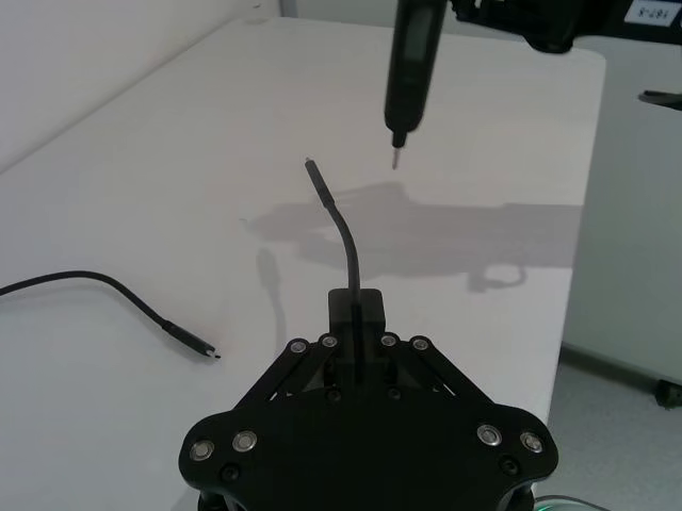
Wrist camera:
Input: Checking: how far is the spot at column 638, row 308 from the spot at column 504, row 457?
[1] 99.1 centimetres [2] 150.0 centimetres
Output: 1
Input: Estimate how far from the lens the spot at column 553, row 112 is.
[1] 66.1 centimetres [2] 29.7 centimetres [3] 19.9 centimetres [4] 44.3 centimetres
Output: 4
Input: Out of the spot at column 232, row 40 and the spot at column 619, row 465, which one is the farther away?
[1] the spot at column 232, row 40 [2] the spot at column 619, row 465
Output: 2
